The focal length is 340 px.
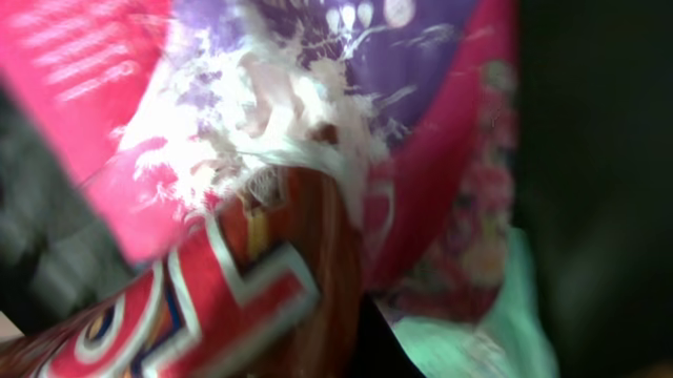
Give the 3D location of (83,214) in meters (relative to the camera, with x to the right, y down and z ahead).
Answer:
(-0.123, 0.012, 0.163)

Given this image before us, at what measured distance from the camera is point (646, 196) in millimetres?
134

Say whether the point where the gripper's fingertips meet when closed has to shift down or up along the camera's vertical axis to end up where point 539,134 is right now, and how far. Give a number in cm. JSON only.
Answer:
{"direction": "up", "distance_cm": 5.5}

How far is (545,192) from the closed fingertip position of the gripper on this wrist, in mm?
102

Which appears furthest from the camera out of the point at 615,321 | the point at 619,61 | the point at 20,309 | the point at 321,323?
the point at 20,309

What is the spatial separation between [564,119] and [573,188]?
0.029 meters

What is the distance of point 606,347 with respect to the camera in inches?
5.62

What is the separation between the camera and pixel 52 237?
0.166m

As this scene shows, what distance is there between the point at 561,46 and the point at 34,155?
0.743ft

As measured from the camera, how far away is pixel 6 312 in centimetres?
15.9

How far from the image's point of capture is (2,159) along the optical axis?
0.506 feet

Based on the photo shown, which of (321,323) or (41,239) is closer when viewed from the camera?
(321,323)

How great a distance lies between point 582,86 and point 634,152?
1.34 inches

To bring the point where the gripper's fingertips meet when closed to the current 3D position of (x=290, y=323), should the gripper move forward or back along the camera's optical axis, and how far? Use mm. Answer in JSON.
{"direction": "back", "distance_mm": 34}

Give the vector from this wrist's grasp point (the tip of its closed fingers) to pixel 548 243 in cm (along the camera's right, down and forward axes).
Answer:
(8.9, -1.1, 4.8)

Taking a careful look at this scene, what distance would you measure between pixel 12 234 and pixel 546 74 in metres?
0.249

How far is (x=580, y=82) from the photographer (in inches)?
4.95

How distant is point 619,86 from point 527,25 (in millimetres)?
41

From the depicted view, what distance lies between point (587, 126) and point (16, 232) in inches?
10.22

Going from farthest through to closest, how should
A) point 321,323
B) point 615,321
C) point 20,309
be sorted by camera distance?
point 20,309, point 615,321, point 321,323

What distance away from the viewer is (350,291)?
0.070m

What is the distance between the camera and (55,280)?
0.171 meters

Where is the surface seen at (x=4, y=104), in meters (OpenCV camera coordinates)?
(-0.141, -0.036, 0.143)

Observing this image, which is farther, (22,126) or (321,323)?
(22,126)

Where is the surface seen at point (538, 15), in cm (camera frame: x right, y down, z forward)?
(7.3, -6.4, 12.4)

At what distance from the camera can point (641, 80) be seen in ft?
0.404

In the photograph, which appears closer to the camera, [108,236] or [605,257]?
[605,257]
